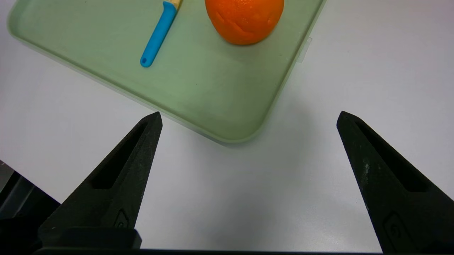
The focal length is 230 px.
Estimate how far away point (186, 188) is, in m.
0.232
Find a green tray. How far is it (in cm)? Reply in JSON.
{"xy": [211, 81], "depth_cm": 24.9}
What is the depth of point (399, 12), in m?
0.229
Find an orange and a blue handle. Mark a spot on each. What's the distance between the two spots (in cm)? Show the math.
Orange: pixel (245, 18), depth: about 19.5 cm
Blue handle: pixel (153, 45), depth: about 26.2 cm
Offset across the image: about 10.0 cm
Depth offset = 26.2 - 19.5 = 6.7 cm
Straight-line distance = sqrt(offset across the image^2 + depth offset^2) = sqrt(10.0^2 + 6.7^2) = 12.0 cm
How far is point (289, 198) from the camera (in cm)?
21.3
